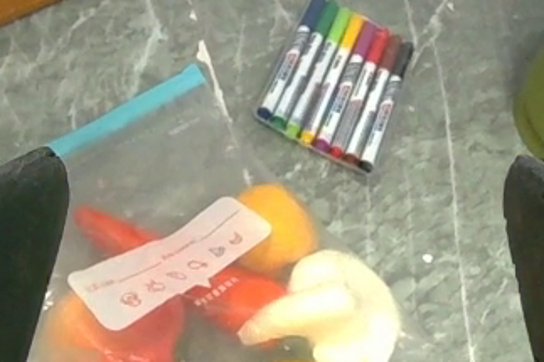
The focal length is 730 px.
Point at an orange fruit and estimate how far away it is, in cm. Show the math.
Location: (266, 197)
Endpoints: (276, 183), (280, 272)
Size in the image = √((280 - 276)² + (272 - 183)²) = 89 px
Real size ≈ 5.6 cm
Distance = focal length · real size / size in the image = 730 · 5.6 / 89 = 45.9 cm
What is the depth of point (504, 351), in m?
0.513
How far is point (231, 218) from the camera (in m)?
0.431
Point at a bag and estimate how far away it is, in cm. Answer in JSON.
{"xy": [226, 347], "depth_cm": 39.5}
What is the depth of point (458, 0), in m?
0.708
